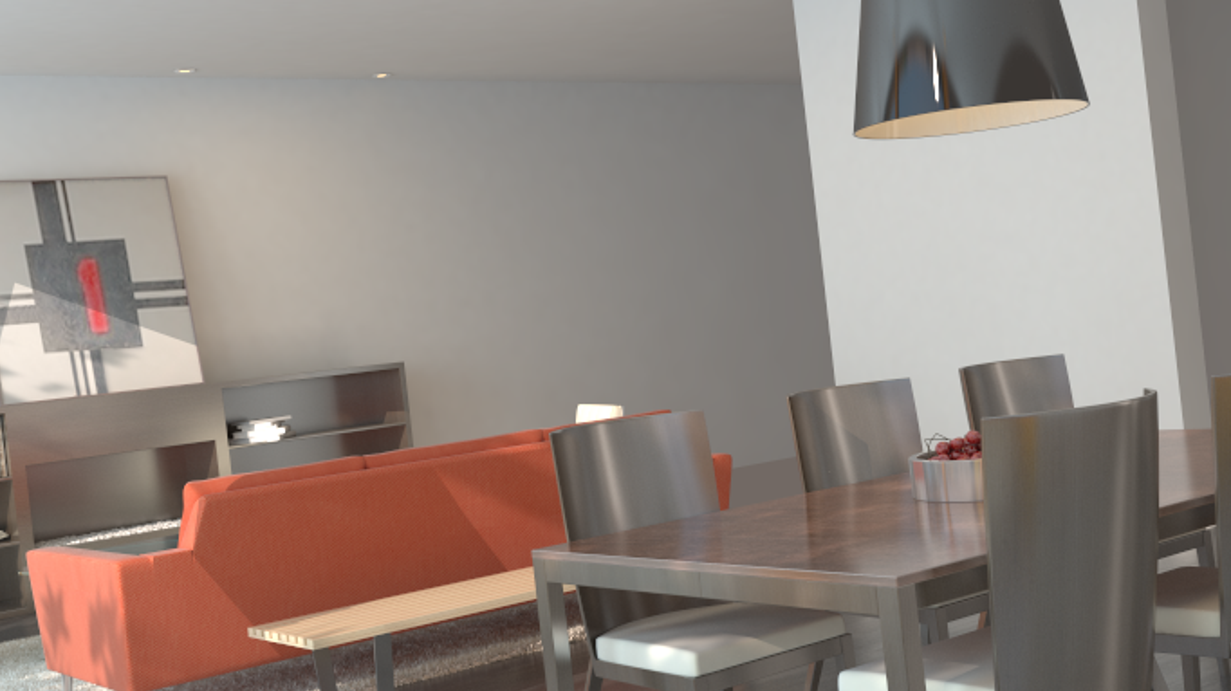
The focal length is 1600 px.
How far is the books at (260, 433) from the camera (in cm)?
1002.9
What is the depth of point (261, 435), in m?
10.010
